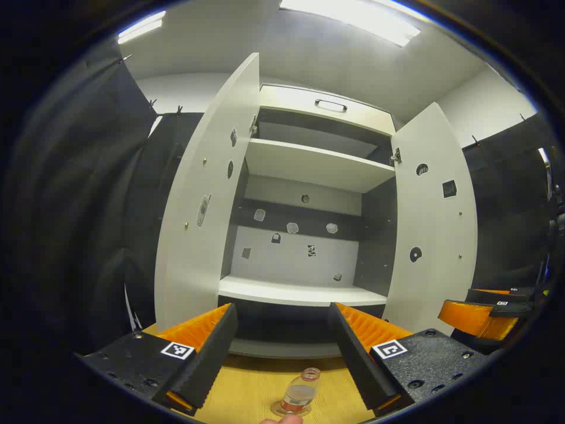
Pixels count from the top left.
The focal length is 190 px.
Prompt: I need the actual distance from the cabinet located at (309,171) to the surface at (330,291), not the on-screen one.
[1] 47 cm [2] 82 cm [3] 27 cm
Response: [1]

Prompt: Find the depth of the surface at (330,291).
[1] 117 cm [2] 55 cm [3] 172 cm [4] 80 cm
Response: [2]

Prompt: the surface at (352,246) further from lens than the surface at (429,147)
[1] No [2] Yes
Response: [2]

